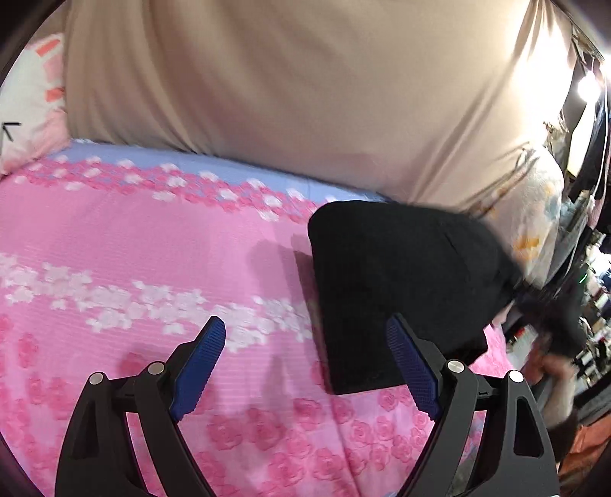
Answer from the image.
- Give me the range from the camera to the pink bedspread seen at (115, 249).
- around 231 millimeters
- Is it the case that the spot at (147, 356) is closer to the camera than the spot at (224, 251)?
- yes
- Quick sanity check: the spot at (280, 361) more than 170 millimeters out from the camera?
- yes
